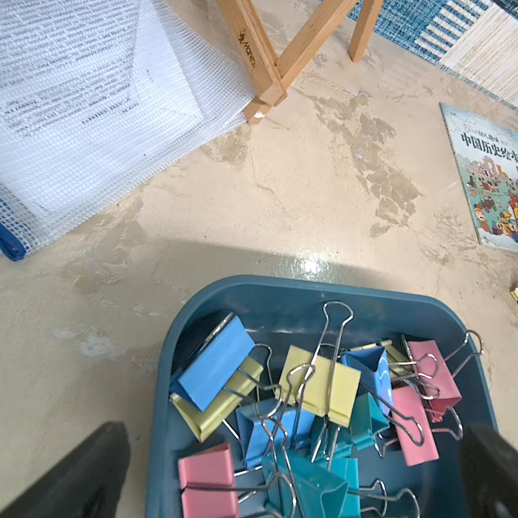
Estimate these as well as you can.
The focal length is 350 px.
### The yellow binder clip at (x=201, y=422) closer than 16 cm to the fingertips?
yep

### The pink clip at (x=208, y=509) closer than 30 cm to the fingertips?
yep

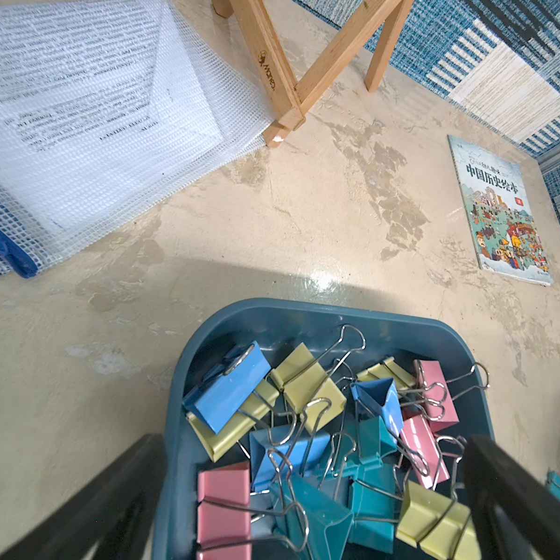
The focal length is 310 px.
### The yellow binder clip at (x=387, y=366) closer than 50 cm to the fingertips?
yep

### The teal binder clip at (x=331, y=516) closer than 5 cm to the fingertips?
nope

